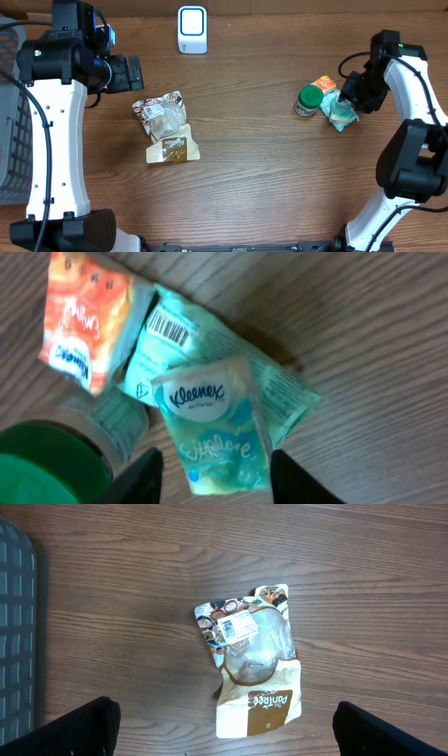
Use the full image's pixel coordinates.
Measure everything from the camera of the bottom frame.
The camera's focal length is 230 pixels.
I need to move sideways to line up with the grey basket located at column 15, row 644, and the move is 0.26 meters left.
Seen from the camera, the grey basket located at column 15, row 644 lies at a depth of 0.27 meters.
